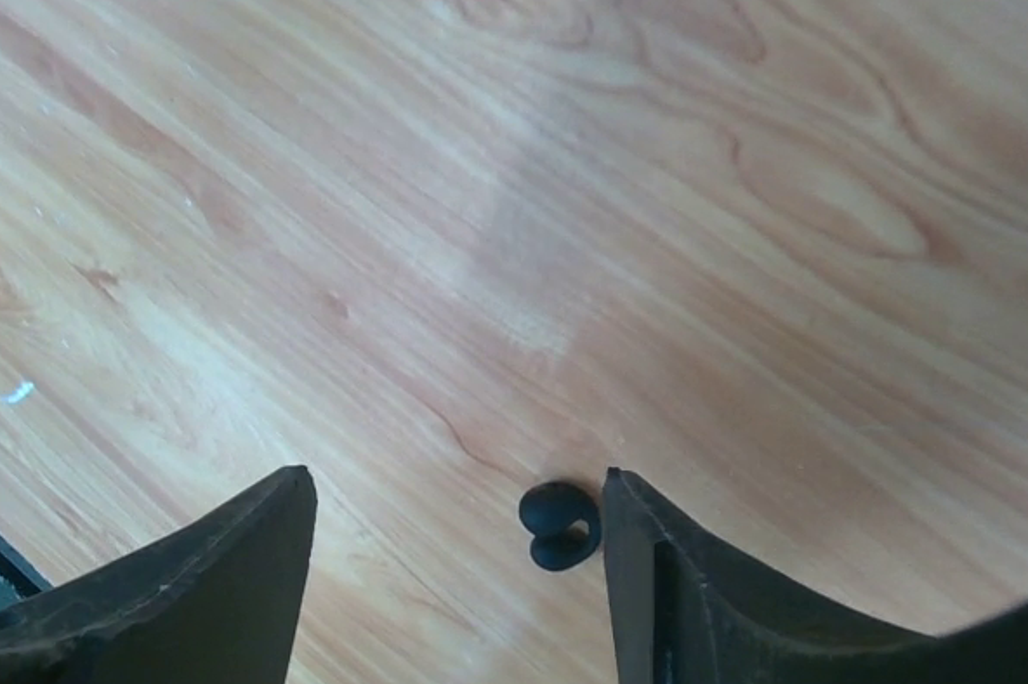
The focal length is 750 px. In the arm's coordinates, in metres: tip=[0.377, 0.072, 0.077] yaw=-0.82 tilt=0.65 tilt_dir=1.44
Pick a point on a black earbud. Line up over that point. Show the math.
Black earbud: at (558, 507)
Where the gripper would land: (560, 383)
Offset right in the image: about 0.003 m
Offset up in the image: about -0.034 m
Image right, in the arm's axes = (cos(yaw), sin(yaw)) = (cos(-0.82), sin(-0.82)) = (0.682, -0.731)
Image up, in the arm's axes = (-sin(yaw), cos(yaw)) = (0.731, 0.682)
Move = offset right * image right + offset up * image up = 0.003 * (0.682, -0.731) + (-0.034) * (0.731, 0.682) = (-0.023, -0.025) m
New position = tip + move = (0.377, 0.072) + (-0.023, -0.025) = (0.354, 0.047) m
Distance to move = sqrt((-0.023)^2 + (-0.025)^2) = 0.034 m
Lined up already (within 0.02 m)? 0.034 >= 0.02, so no
